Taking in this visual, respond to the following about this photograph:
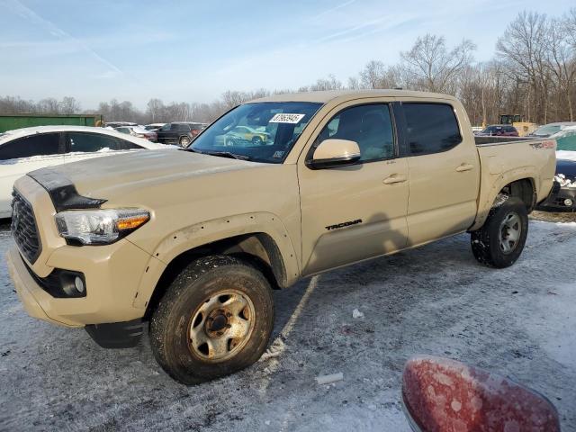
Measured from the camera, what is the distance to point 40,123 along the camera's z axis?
60.1ft

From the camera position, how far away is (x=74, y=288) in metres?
2.63

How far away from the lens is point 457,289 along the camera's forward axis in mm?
4625

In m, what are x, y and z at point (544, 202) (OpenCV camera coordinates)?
(3.23, -0.16, 5.71)

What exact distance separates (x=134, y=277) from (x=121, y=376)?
3.13 ft

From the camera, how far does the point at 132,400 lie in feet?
9.39

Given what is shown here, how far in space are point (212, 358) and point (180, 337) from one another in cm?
31

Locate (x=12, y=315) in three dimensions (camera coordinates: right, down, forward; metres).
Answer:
(-2.43, 0.88, 4.01)

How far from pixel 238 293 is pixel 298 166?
1.00 m

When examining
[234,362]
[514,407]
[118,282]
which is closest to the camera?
[514,407]

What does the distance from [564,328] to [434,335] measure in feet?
3.66

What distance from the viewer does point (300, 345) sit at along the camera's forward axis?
138 inches

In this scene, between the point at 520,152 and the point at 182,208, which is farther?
the point at 520,152

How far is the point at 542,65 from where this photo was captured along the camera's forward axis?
64.0 metres

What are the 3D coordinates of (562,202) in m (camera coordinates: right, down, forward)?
(4.97, -0.24, 8.22)

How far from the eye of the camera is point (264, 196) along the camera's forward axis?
10.1ft

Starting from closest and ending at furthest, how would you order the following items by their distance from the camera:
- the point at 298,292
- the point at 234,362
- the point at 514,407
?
the point at 514,407, the point at 234,362, the point at 298,292

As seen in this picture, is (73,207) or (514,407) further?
(73,207)

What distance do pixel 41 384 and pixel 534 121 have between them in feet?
243

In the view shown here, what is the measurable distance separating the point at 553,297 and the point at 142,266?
12.7ft

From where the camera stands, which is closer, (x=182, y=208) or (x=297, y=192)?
(x=182, y=208)

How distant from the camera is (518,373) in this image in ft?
10.2

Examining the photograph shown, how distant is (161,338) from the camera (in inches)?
109
